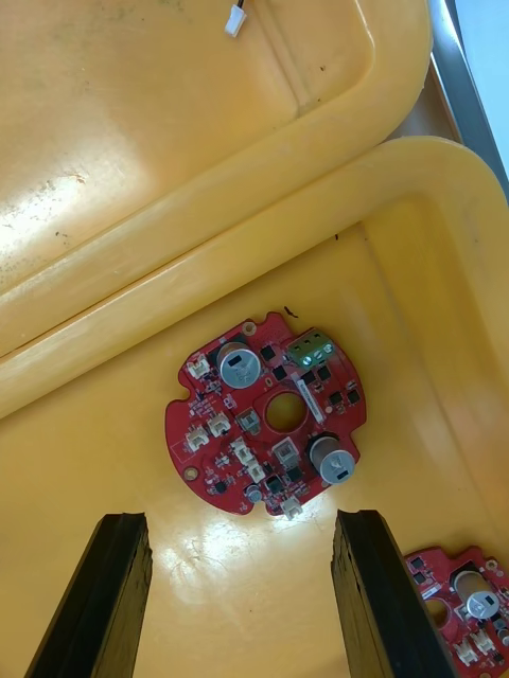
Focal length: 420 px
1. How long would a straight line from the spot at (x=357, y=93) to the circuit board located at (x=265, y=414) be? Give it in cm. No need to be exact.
13 cm
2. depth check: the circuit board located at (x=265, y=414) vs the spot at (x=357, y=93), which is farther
The circuit board located at (x=265, y=414)
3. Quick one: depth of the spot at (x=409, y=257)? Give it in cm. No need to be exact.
15 cm
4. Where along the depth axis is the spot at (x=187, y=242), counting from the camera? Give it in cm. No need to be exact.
11 cm
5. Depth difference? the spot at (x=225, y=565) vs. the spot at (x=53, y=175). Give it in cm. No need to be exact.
6 cm
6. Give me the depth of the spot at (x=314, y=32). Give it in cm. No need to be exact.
12 cm
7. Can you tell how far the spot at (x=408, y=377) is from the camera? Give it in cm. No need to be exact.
20 cm
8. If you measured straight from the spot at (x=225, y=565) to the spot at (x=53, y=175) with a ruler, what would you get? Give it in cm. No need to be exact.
21 cm
